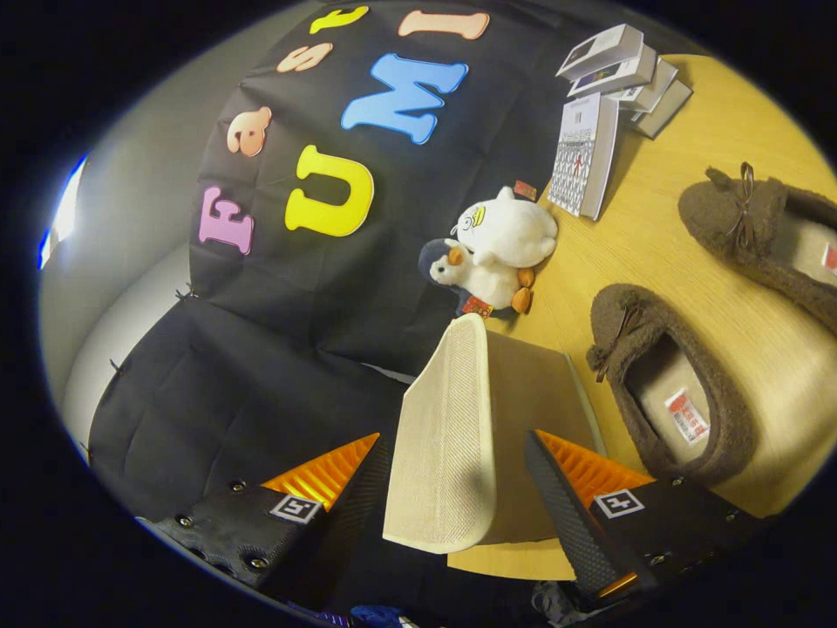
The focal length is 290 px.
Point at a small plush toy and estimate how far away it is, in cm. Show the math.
Location: (488, 286)
Edges: (418, 263), (528, 305)
Apparent size = √((528 - 418)² + (305 - 263)²) = 118 px
Real size ≈ 22.9 cm
Distance from the camera = focal length × real size / apparent size = 290 × 22.9 / 118 = 56.3 cm
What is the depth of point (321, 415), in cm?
86.0
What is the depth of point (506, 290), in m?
0.53
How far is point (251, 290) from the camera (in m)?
0.96
